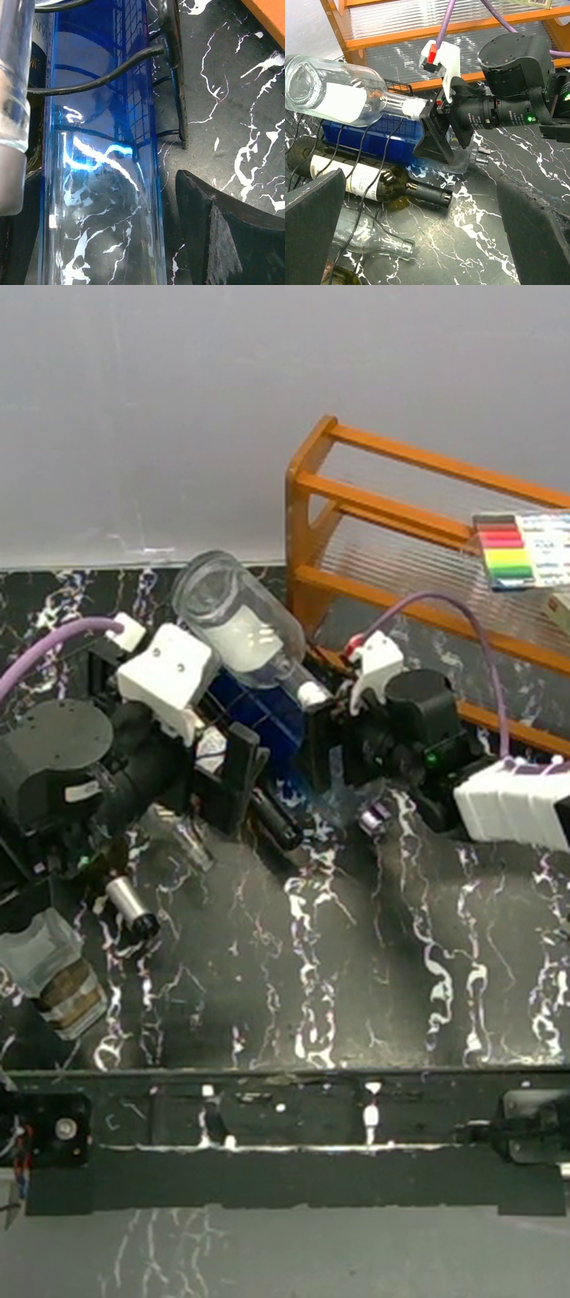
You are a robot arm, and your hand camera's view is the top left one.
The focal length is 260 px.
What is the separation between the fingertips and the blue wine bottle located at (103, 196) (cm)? 1.2
